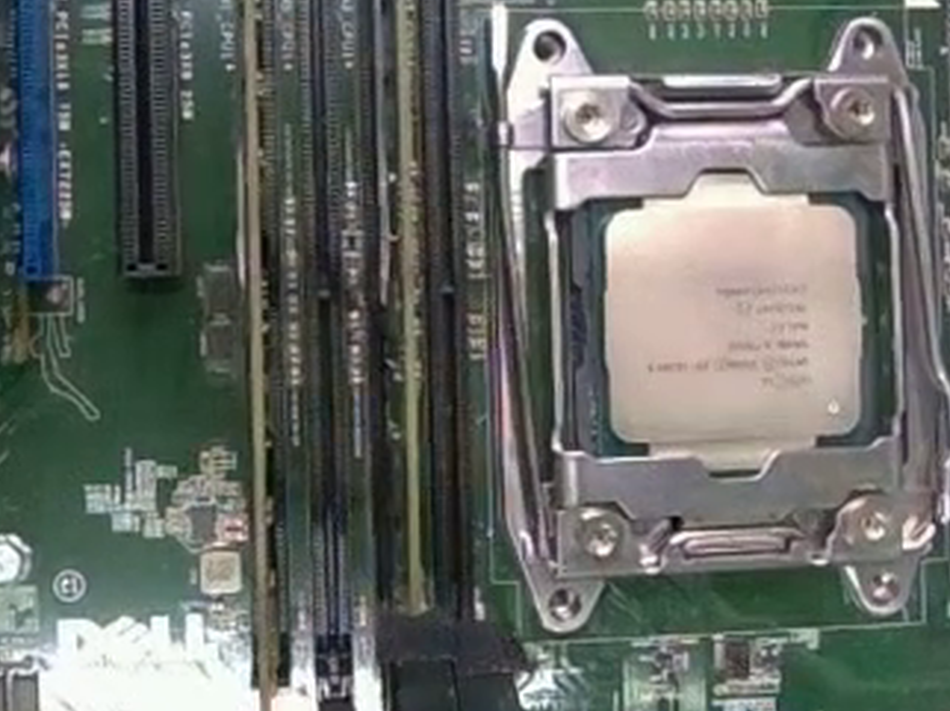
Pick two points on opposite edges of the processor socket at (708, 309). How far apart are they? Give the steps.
True size ≈ 7.5 cm
Edge pixels: (498, 321), (937, 298)
Size in pixels = √((937 - 498)² + (321 - 298)²) = 440 px
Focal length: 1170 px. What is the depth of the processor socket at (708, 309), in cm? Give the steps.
Depth = focal length × true size / size in pixels = 1170 × 7.5 / 440 = 19.9 cm
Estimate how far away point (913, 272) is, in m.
0.201
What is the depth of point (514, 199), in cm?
19.7
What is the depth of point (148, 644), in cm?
19.4
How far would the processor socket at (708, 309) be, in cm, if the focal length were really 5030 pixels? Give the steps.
Depth = focal length × true size / size in pixels = 5030 × 7.5 / 440 = 85.7 cm
